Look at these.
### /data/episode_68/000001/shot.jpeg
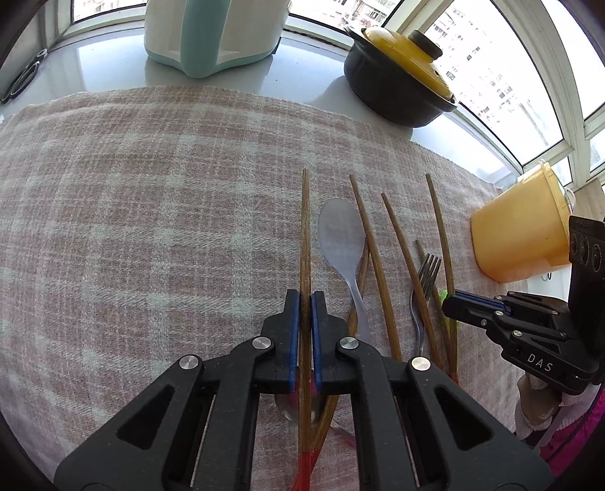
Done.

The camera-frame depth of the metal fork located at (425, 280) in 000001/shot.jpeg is 17.6 cm.
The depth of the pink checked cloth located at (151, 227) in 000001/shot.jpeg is 11.9 cm.
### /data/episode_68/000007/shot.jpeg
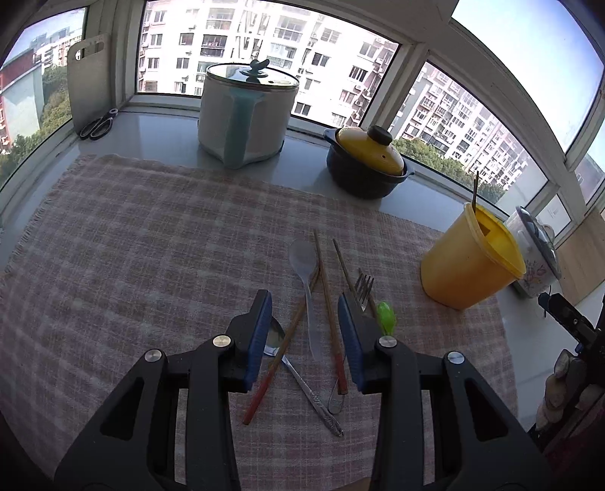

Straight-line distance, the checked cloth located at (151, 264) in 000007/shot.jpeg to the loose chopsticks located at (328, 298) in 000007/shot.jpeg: 21.5 cm.
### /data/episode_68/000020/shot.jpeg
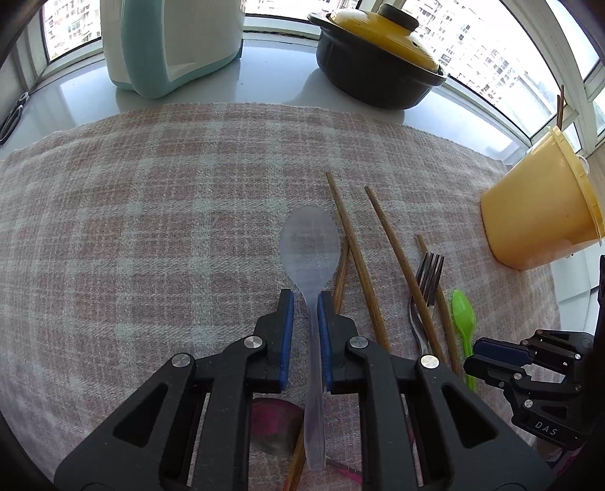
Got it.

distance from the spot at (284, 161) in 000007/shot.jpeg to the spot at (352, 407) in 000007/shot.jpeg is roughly 41.6 cm
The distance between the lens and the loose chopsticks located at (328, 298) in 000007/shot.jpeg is 27.4 cm.
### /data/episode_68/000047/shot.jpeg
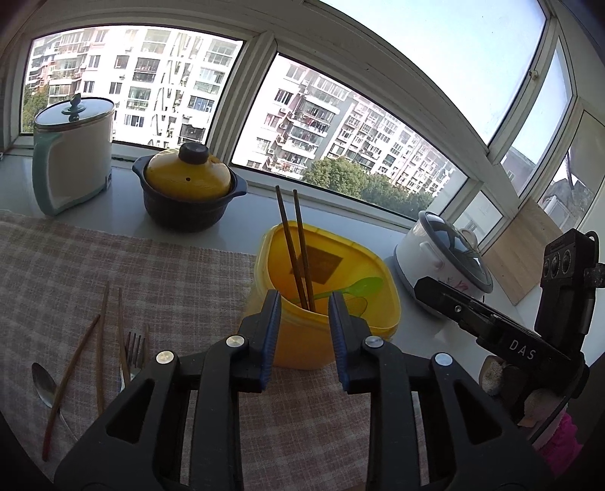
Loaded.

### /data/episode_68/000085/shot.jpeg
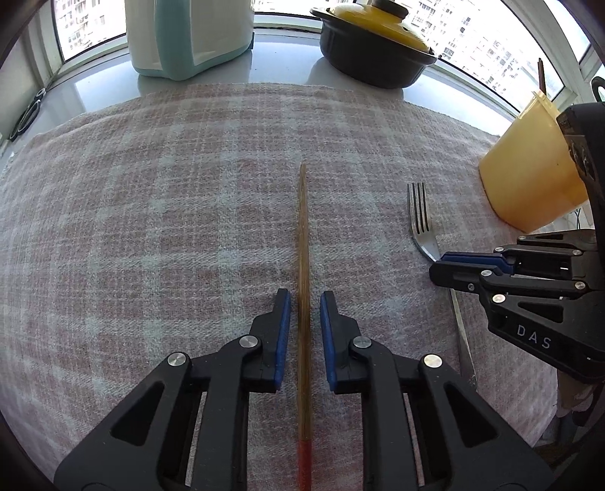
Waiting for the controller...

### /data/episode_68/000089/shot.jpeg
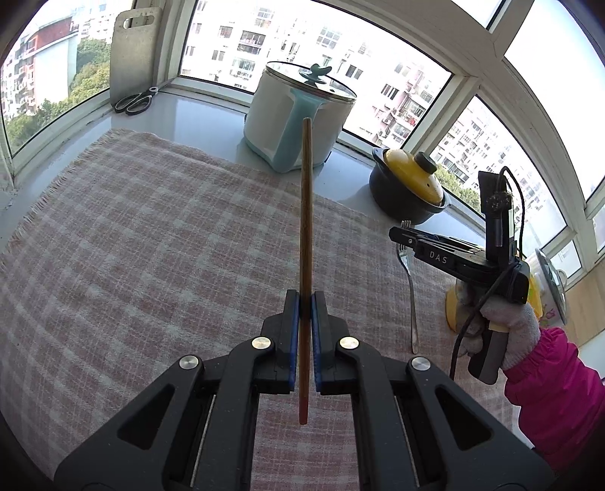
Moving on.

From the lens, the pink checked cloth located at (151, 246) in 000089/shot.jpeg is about 21.7 cm away.
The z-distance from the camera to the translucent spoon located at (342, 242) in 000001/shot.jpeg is 16.5 cm.
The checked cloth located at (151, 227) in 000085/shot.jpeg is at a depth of 12.5 cm.
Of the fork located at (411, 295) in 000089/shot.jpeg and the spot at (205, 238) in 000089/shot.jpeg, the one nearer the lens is the spot at (205, 238) in 000089/shot.jpeg.
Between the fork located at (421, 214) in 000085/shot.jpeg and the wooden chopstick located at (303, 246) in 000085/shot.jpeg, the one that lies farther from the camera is the fork.
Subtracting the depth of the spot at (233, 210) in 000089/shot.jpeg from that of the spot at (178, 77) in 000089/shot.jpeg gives 15.8 cm.
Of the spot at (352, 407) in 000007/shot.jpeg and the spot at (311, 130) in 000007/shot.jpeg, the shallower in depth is the spot at (352, 407) in 000007/shot.jpeg.
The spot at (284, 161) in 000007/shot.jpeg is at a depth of 43.4 cm.
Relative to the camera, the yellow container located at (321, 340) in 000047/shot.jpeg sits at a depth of 18.4 cm.
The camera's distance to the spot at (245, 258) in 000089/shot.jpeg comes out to 25.6 cm.
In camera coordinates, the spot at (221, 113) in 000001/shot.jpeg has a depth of 16.5 cm.
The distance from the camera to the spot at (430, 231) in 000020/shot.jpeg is 17.5 cm.
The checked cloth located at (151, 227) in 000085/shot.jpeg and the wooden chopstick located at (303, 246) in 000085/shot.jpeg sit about 9.8 cm from each other.
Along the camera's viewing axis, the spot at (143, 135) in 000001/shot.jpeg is 13.3 cm out.
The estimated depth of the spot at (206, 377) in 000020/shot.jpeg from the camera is 6.3 cm.
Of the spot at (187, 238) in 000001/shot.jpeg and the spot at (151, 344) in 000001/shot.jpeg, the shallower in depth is the spot at (151, 344) in 000001/shot.jpeg.
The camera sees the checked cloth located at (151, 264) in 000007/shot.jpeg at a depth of 22.8 cm.
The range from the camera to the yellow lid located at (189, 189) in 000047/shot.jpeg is 29.0 cm.
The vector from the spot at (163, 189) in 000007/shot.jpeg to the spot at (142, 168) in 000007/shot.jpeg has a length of 7.5 cm.
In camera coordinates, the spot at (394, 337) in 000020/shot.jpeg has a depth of 13.3 cm.
